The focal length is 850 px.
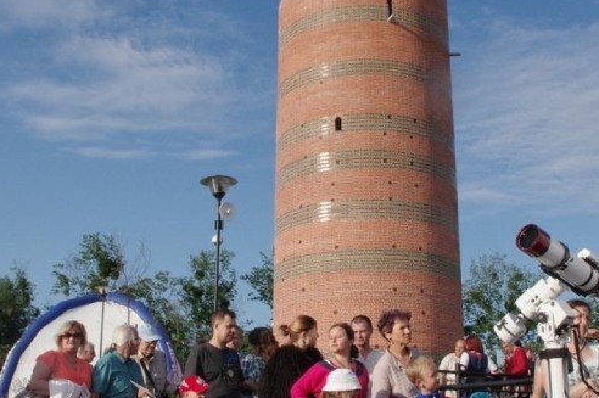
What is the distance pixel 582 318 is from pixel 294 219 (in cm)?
2006

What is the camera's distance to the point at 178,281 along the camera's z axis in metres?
46.7

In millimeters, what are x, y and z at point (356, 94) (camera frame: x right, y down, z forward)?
(1691, -3115, 25409)

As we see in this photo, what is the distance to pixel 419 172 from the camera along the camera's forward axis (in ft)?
82.7

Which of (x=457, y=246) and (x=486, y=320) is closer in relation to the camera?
(x=457, y=246)

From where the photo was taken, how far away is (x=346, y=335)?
21.7ft

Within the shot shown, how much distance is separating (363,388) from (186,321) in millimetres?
36800

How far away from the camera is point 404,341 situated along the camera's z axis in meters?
6.77

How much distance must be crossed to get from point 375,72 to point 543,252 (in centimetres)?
2082

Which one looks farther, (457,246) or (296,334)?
(457,246)

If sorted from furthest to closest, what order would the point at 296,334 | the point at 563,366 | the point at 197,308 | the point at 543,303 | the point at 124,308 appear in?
the point at 197,308 > the point at 124,308 > the point at 296,334 > the point at 543,303 > the point at 563,366

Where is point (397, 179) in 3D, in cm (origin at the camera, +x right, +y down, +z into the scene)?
(287, -57, 2490)

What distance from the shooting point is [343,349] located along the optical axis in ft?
21.5

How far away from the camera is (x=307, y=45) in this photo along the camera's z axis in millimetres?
26756

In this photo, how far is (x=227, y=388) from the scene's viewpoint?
25.3 feet

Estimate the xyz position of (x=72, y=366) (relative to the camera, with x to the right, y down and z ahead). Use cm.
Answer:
(-195, 144, 741)

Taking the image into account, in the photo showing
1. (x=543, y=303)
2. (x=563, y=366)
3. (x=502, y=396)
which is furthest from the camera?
(x=502, y=396)

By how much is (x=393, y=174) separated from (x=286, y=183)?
11.6 feet

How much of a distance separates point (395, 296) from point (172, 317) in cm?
1992

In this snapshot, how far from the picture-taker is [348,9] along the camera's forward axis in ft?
85.8

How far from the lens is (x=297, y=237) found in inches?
1013

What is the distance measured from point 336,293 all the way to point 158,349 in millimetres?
15442

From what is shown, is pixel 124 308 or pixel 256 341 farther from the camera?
pixel 124 308
